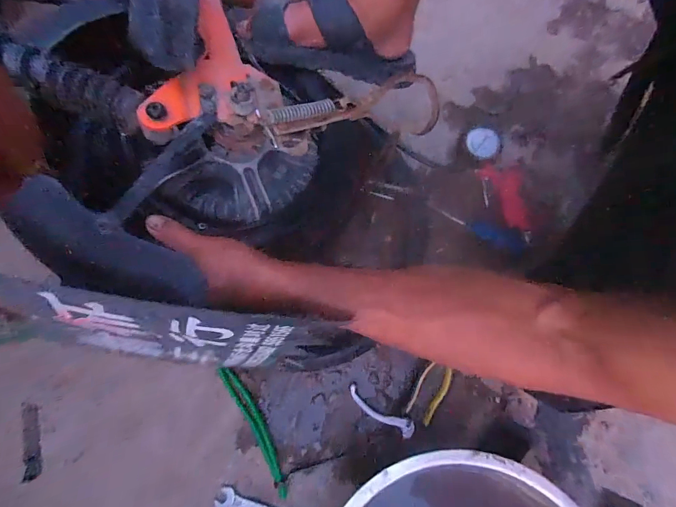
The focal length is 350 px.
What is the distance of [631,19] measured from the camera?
0.70 metres

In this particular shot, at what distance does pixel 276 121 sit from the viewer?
34.7 cm

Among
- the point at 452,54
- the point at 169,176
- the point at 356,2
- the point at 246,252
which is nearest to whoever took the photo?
the point at 246,252

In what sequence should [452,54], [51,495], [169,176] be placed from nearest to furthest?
1. [169,176]
2. [51,495]
3. [452,54]

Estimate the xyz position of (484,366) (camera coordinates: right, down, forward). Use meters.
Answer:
(0.114, 0.088, 0.275)

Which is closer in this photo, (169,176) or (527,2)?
(169,176)

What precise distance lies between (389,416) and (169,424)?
0.35 m

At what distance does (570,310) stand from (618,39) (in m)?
0.74

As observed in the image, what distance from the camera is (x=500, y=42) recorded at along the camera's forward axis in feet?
2.31

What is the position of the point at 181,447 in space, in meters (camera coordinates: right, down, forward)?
(-0.247, 0.308, 0.561)

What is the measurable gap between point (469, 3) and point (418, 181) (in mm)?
428

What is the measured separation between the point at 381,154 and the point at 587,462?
1.930 feet

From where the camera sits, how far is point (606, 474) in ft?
1.77

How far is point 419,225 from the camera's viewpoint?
616mm

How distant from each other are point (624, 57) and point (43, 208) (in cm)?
95.8

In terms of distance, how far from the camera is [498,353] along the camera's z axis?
269 millimetres

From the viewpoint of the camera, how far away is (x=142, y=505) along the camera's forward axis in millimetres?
551

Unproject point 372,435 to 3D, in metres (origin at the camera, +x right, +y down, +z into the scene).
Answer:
(0.054, 0.282, 0.550)

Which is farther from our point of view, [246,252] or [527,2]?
[527,2]

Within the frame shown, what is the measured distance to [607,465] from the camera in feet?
1.79

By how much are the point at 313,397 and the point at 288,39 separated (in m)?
0.52

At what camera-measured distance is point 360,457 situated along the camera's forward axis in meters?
0.54
